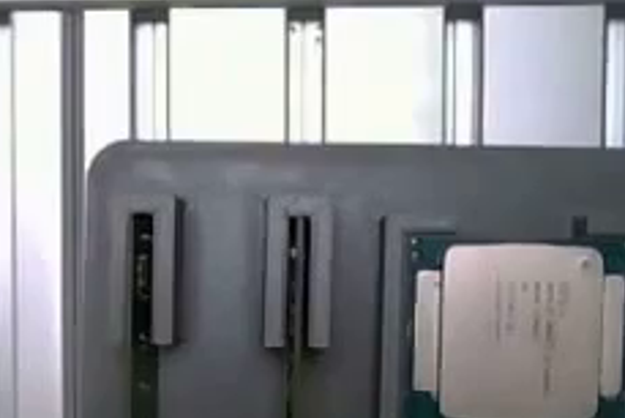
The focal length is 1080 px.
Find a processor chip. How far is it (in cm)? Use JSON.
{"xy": [525, 304], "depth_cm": 24.9}
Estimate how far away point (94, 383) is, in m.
0.267
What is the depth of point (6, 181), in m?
0.278
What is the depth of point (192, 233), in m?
0.264
